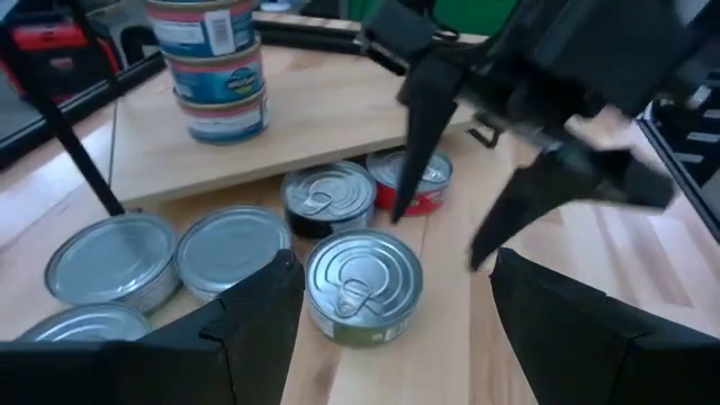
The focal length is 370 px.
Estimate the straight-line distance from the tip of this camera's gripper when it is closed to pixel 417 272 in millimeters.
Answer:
163

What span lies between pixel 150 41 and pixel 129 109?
0.288m

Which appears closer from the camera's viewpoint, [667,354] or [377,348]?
[667,354]

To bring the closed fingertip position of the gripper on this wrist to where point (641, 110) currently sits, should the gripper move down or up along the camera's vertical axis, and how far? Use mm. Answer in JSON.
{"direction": "up", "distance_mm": 55}

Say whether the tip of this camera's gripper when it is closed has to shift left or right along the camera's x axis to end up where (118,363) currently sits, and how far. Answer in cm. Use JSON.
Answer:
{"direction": "left", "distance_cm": 3.5}

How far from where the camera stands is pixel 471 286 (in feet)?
0.978

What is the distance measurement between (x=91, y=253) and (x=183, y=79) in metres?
0.155

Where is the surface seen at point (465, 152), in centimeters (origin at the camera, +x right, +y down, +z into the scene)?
(12.3, -6.5, 44.2)

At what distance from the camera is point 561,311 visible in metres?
0.073

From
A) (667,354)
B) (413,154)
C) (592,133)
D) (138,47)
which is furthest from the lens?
(138,47)

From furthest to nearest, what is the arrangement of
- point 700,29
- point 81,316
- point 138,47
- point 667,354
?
point 138,47 → point 81,316 → point 700,29 → point 667,354

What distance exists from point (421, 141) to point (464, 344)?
15.5cm

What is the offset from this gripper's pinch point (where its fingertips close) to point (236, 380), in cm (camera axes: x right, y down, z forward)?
(-3.2, 1.1, -4.7)

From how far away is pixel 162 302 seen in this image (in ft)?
0.890

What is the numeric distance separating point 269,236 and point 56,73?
2.624 metres

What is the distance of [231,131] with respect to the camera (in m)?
0.343

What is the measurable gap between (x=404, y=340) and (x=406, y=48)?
193 millimetres

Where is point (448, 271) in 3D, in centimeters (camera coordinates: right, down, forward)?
(7.2, 5.6, 30.8)

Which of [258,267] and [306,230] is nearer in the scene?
[258,267]

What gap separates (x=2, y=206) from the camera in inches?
13.64

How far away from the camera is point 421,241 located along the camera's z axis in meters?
0.334

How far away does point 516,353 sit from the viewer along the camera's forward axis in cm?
9.1

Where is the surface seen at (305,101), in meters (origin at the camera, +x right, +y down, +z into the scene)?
(-0.067, -0.121, 0.424)

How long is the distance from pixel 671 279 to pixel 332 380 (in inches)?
11.71

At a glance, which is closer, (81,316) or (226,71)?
(81,316)

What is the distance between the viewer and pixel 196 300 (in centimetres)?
27.8

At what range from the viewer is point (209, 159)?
33.7cm
